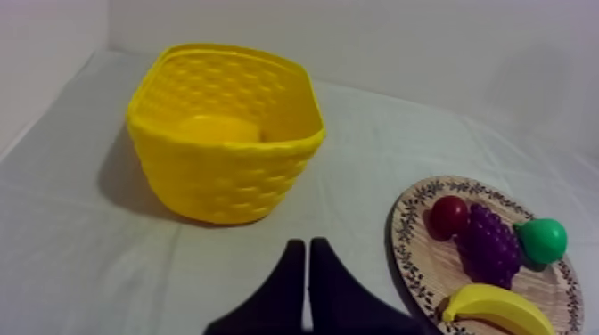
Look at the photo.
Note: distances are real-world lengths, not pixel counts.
Question: Find the distance between pixel [67, 232] and pixel [576, 241]. Answer in a sentence.
Answer: A straight line from pixel [67, 232] to pixel [576, 241] would be 76.5 cm long.

Question: Find the distance between pixel [423, 308] and pixel [89, 290]. Answer in a sentence.
Answer: A straight line from pixel [423, 308] to pixel [89, 290] would be 31.9 cm long.

Question: Find the distance between pixel [247, 243] and pixel [55, 198]. Answer in a sentence.
Answer: A straight line from pixel [247, 243] to pixel [55, 198] would be 22.8 cm long.

Question: In terms of distance to the camera, which is greater: pixel [278, 85] or pixel [423, 308]? Answer in a sentence.
Answer: Checking pixel [278, 85] against pixel [423, 308], the farther from the camera turns out to be pixel [278, 85].

Question: what is distance of pixel [247, 243] to the camera
Answer in a sentence.
Answer: The distance from the camera to pixel [247, 243] is 34.5 cm.

Question: Depth reading at pixel [576, 241]? Answer in a sentence.
Answer: In this image, the depth of pixel [576, 241] is roughly 46.6 cm.

Question: i need the depth for pixel [55, 198]
Answer in a sentence.
Answer: The distance from the camera to pixel [55, 198] comes out to 31.8 cm.

Question: I'd like the distance from the camera to pixel [67, 232]. Answer in a sentence.
Answer: Pixel [67, 232] sits 29.1 cm from the camera.

